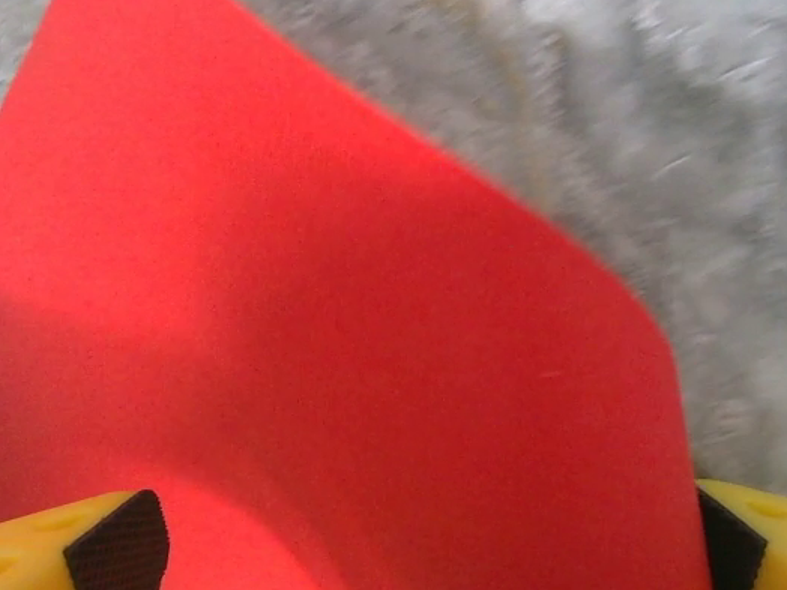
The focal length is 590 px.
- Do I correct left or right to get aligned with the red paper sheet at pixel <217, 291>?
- Left
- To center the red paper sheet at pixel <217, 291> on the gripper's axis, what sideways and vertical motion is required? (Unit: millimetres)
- Left: 39 millimetres and up: 23 millimetres
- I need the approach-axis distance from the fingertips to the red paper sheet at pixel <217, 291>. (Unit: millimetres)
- ~36 millimetres
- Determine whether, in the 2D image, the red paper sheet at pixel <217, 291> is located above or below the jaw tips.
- Above
